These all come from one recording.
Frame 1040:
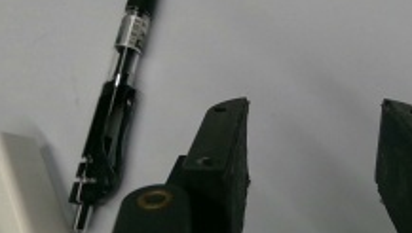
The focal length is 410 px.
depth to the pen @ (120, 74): 178 mm.
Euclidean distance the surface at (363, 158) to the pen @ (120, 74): 104 mm.
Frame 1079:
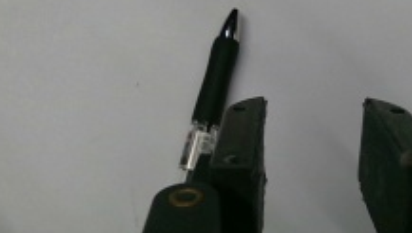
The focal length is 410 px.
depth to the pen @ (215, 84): 171 mm.
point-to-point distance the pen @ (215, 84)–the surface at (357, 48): 64 mm.
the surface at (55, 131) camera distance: 191 mm.
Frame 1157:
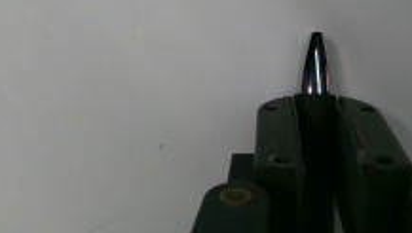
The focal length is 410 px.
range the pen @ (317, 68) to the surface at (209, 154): 38 mm.
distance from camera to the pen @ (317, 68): 104 mm.
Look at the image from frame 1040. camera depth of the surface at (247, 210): 158 mm.
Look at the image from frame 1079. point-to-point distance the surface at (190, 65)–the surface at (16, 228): 96 mm.
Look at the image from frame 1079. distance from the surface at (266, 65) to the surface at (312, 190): 57 mm.
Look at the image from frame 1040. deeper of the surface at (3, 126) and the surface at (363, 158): The surface at (3, 126).
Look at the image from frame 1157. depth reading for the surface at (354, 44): 107 mm.
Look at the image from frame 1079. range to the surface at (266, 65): 179 mm.
